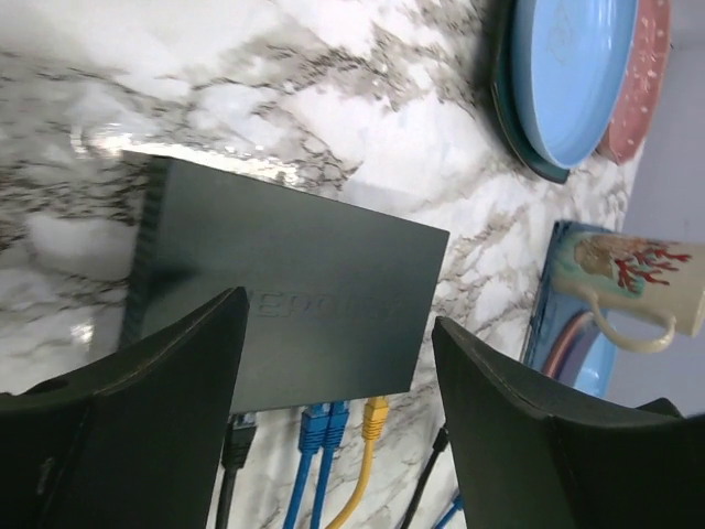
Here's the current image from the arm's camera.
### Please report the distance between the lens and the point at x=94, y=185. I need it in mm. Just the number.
153

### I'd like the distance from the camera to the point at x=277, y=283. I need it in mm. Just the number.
183

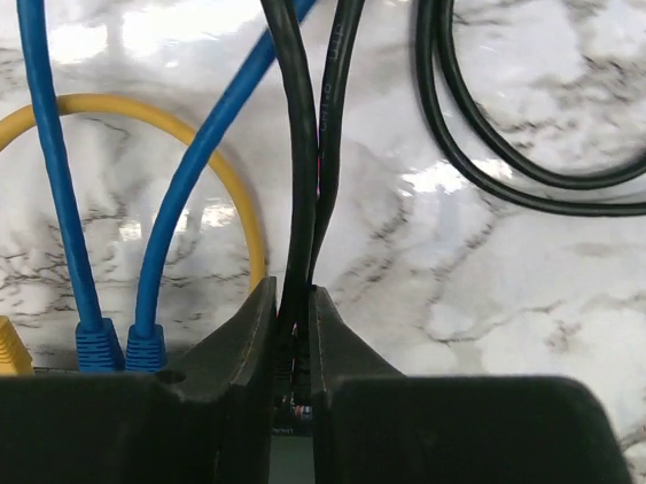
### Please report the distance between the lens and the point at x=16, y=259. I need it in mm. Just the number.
168

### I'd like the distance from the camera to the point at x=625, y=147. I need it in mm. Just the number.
161

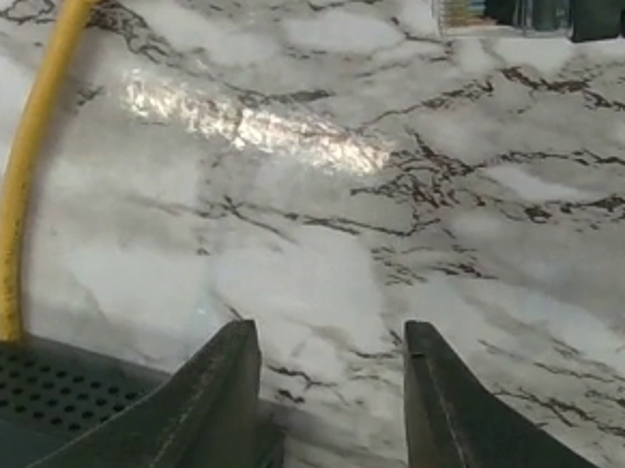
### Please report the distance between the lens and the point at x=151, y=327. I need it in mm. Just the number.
213

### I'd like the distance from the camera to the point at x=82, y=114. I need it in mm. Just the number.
197

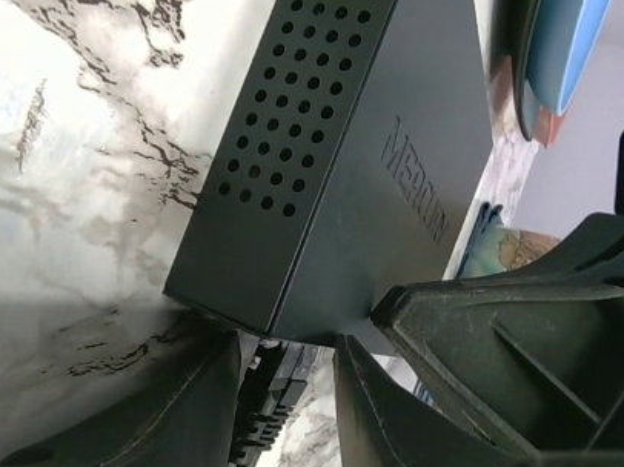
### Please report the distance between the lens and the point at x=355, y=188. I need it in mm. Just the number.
128

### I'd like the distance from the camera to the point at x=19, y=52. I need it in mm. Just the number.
76

